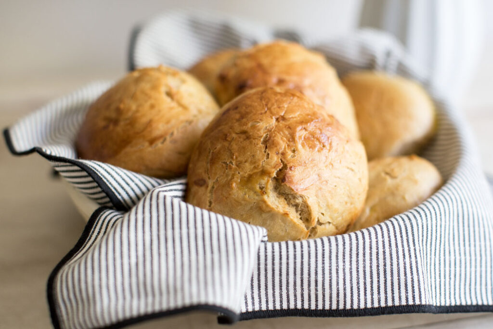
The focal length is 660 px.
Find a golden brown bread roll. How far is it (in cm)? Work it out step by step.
Pixel: (279, 165)
Edge pixels: (198, 143), (365, 190)
Size in the image = sqrt((365 - 198)^2 + (190 - 143)^2) = 173 px
Physical size ≈ 8.8 cm
Distance from the camera = focal length * physical size / size in the image = 660 * 8.8 / 173 = 33.6 cm
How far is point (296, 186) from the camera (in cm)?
32.4
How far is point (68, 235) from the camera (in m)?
0.426
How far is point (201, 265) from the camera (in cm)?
29.3
